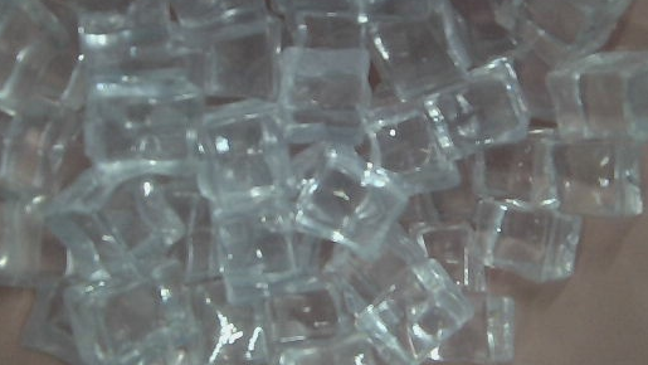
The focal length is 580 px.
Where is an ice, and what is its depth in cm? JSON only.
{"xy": [613, 93], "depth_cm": 14.7}
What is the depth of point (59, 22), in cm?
13.4
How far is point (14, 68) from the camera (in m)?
0.131
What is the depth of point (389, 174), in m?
0.162
